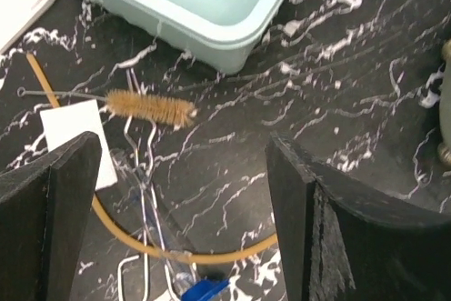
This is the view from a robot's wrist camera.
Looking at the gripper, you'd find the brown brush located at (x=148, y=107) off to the left in this shot.
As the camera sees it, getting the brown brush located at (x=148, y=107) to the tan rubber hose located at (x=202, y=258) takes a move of 55 millimeters to the right, 139 millimeters down and 38 millimeters back.
